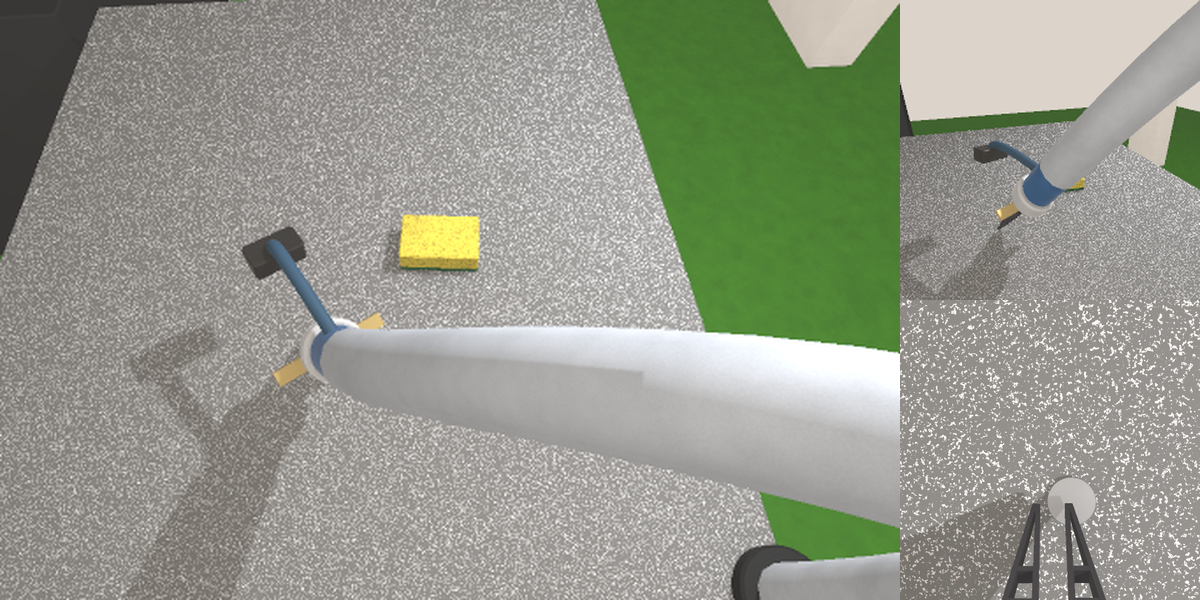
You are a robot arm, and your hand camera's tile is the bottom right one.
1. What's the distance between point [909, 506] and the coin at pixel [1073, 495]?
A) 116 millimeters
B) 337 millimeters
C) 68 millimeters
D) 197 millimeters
C)
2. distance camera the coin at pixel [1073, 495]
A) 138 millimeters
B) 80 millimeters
A)
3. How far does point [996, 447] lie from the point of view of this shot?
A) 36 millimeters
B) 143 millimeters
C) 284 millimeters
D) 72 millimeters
B)
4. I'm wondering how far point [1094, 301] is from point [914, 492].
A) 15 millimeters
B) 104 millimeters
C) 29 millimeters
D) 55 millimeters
B)
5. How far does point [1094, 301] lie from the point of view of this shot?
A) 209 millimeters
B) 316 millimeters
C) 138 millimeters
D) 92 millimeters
C)
